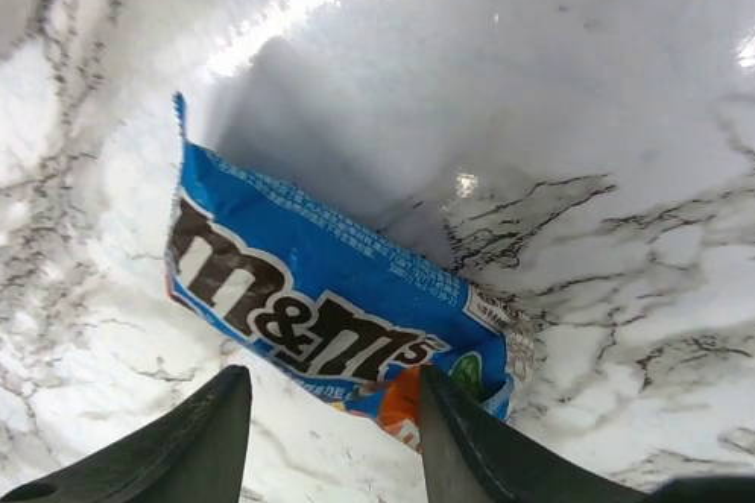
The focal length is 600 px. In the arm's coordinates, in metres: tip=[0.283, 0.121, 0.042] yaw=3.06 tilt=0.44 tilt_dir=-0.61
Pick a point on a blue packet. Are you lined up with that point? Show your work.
Blue packet: at (338, 304)
Where the gripper would land: (334, 373)
Gap right in the image ≈ 0.001 m
Gap up in the image ≈ 0.022 m
Image right, in the arm's axes = (cos(yaw), sin(yaw)) = (cos(3.06), sin(3.06)) = (-0.997, 0.082)
Image up, in the arm's axes = (-sin(yaw), cos(yaw)) = (-0.082, -0.997)
Move = gap right × image right + gap up × image up = 0.001 × (-0.997, 0.082) + 0.022 × (-0.082, -0.997) = (-0.003, -0.022) m
Target = tip + move = (0.283, 0.121) + (-0.003, -0.022) = (0.280, 0.099) m
Distance to move = √((-0.003)² + (-0.022)²) = 0.022 m
Lined up (within 0.02 m)? 0.022 ≥ 0.02, so no
